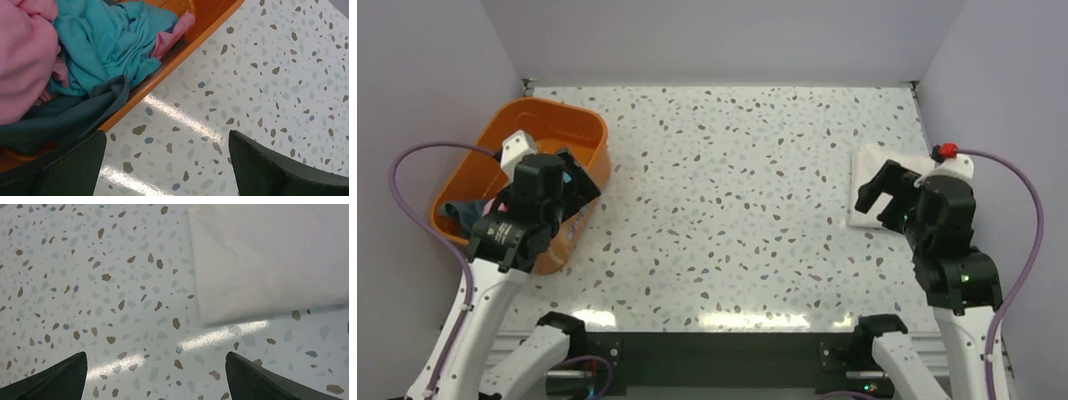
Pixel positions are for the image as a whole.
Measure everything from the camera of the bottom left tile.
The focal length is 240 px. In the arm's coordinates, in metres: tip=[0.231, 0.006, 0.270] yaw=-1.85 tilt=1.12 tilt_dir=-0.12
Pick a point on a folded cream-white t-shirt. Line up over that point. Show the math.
Folded cream-white t-shirt: pixel (269, 247)
Where the gripper would land: (206, 373)
Offset right in the picture ≈ 0.105 m
Offset up in the picture ≈ 0.181 m
Picture right, in the arm's axes = (cos(yaw), sin(yaw)) = (cos(-1.85), sin(-1.85)) = (-0.276, -0.961)
Picture up, in the arm's axes = (-sin(yaw), cos(yaw)) = (0.961, -0.276)
Move = offset right * picture right + offset up * picture up = 0.105 * (-0.276, -0.961) + 0.181 * (0.961, -0.276) = (0.145, -0.151) m
New position = tip + move = (0.231, 0.006) + (0.145, -0.151) = (0.376, -0.145) m
Distance to move = sqrt(0.145^2 + (-0.151)^2) = 0.209 m
Already lined up (within 0.02 m)? 0.209 >= 0.02, so no
